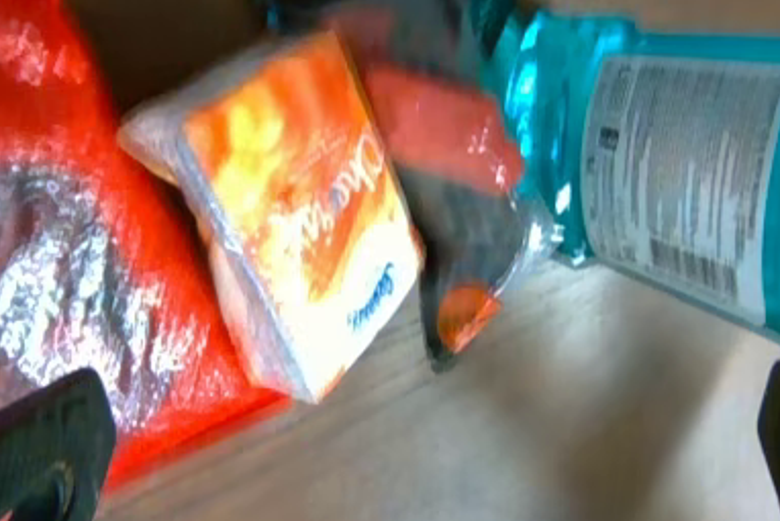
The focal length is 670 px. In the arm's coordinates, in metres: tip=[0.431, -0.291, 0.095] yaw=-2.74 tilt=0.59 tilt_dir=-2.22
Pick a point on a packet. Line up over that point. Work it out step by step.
Packet: pixel (264, 144)
Going straight down, the gripper lands at: (301, 280)
Error right in the image ≈ -0.006 m
Error up in the image ≈ 0.030 m
Image right, in the arm's axes = (cos(yaw), sin(yaw)) = (cos(-2.74), sin(-2.74)) = (-0.920, -0.391)
Image up, in the arm's axes = (-sin(yaw), cos(yaw)) = (0.391, -0.920)
Move = error right * image right + error up * image up = -0.006 * (-0.920, -0.391) + 0.030 * (0.391, -0.920) = (0.017, -0.025) m
New position = tip + move = (0.431, -0.291) + (0.017, -0.025) = (0.448, -0.316) m
Length of the move = sqrt(0.017^2 + (-0.025)^2) = 0.030 m
Lined up before moving (within 0.02 m)? 0.030 >= 0.02, so no
